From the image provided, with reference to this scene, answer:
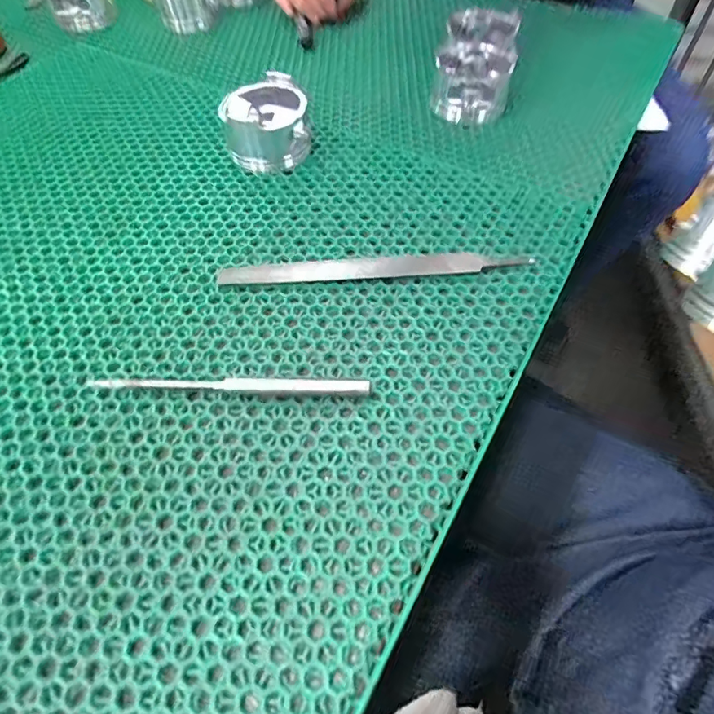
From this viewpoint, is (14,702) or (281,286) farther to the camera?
(281,286)

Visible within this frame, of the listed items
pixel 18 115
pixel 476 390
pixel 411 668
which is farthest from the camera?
pixel 18 115

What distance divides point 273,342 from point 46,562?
18.4 cm

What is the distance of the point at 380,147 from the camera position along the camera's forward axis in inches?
18.47

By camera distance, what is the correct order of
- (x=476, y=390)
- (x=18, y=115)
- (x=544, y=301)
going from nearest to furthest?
(x=476, y=390)
(x=544, y=301)
(x=18, y=115)

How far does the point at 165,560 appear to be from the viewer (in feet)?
0.878

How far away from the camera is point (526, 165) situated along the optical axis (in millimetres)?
451

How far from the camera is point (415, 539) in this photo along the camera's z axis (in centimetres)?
27.1

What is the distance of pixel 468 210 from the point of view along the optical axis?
418 millimetres

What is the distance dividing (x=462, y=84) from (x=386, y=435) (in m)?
0.358

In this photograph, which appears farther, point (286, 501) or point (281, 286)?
point (281, 286)

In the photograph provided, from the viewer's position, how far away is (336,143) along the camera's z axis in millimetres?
473

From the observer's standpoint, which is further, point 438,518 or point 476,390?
point 476,390

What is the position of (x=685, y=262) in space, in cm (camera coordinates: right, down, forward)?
(21.0, -6.1, 31.1)

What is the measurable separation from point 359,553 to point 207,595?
0.084m

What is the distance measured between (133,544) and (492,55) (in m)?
0.537

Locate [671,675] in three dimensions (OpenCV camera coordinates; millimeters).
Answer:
(185, 187, 286)

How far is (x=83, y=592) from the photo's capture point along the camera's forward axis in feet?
0.848

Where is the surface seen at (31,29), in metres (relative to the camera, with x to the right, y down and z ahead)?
(-0.411, -0.413, 0.614)

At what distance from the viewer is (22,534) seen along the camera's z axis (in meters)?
0.275

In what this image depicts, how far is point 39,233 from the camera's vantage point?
0.411m

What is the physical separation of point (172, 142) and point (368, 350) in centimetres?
31.3

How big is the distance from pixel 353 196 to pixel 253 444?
0.788 feet
